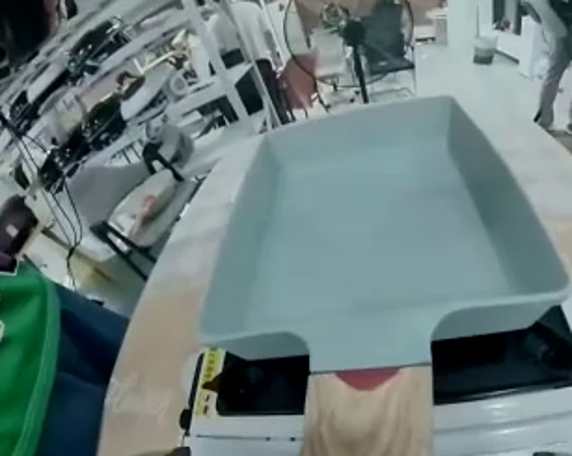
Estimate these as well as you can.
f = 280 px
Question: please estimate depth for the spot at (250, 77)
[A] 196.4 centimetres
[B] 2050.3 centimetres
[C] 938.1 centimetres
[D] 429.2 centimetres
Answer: [A]

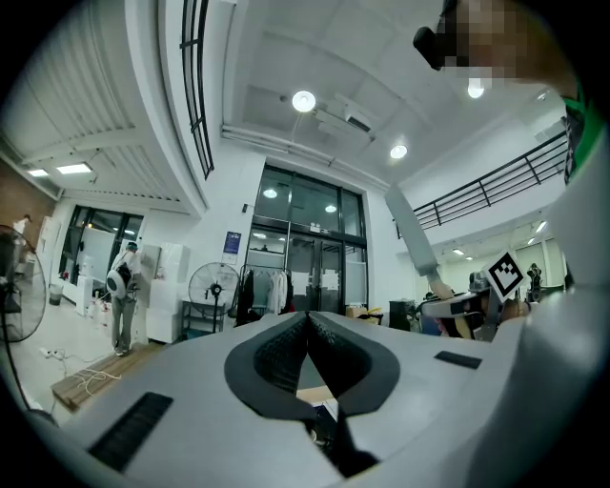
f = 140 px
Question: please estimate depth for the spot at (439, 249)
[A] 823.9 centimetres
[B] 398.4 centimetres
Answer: [B]

